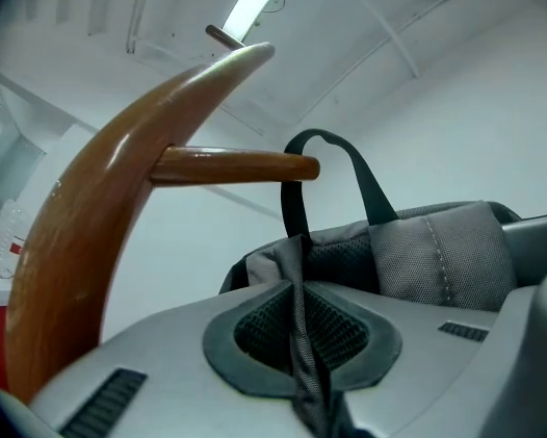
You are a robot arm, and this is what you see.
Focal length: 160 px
Prompt: Which of point (367, 240) or point (271, 186) is the shorter distance from the camera?
Response: point (367, 240)

Prompt: For this photo, is point (432, 151) or point (177, 182) closer to the camera?
Response: point (177, 182)

Prompt: Give me the depth of point (410, 135). I need it in centimetres. No need to be exact. Just the number.
Response: 82

Prompt: Depth to point (365, 242), please. I need it in centimetres. No need to be exact. Just the number.
Response: 10

Prompt: Please report the distance between the lens and point (244, 132). I need it in centimetres. No need to be exact. Just the number.
Response: 173

